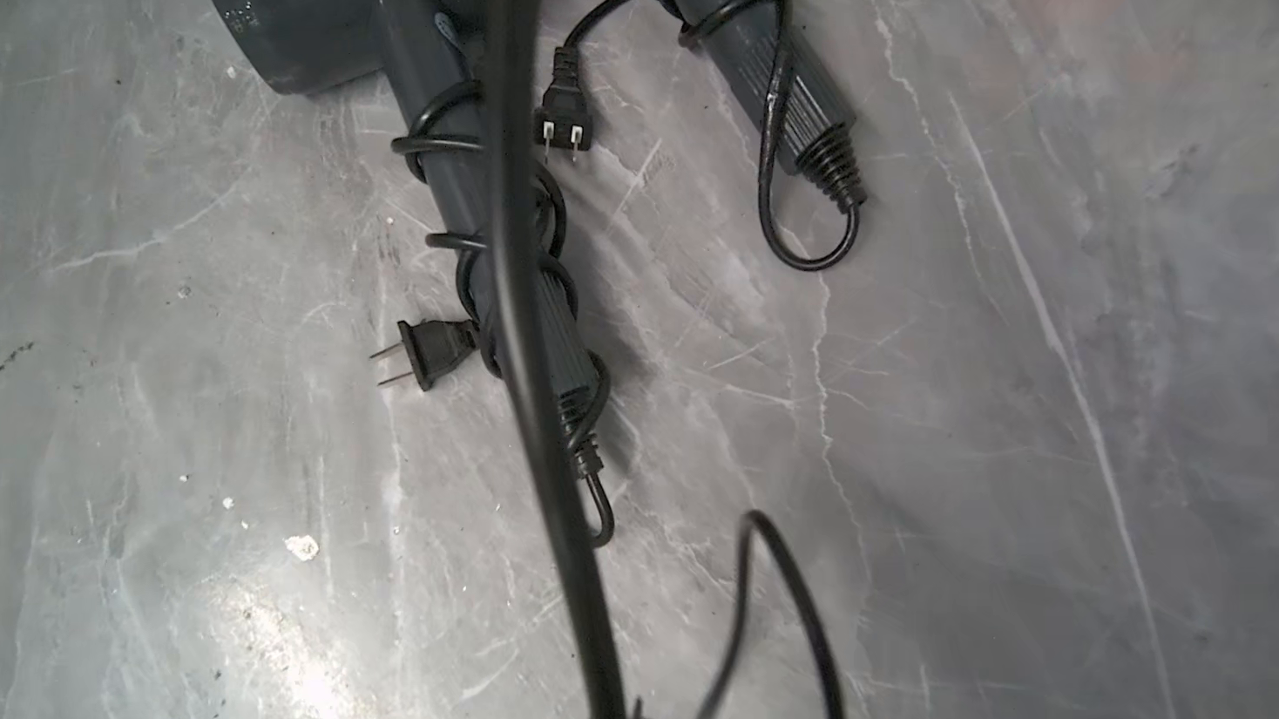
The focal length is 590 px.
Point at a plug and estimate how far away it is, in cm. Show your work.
Pixel: (440, 344)
Edges: (424, 321), (424, 390)
Apparent size = 390 - 321 = 69 px
Actual size ~ 2.7 cm
Distance = focal length * actual size / apparent size = 590 * 2.7 / 69 = 23.1 cm
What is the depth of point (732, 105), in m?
0.28
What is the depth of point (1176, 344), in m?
0.26
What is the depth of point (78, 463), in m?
0.25
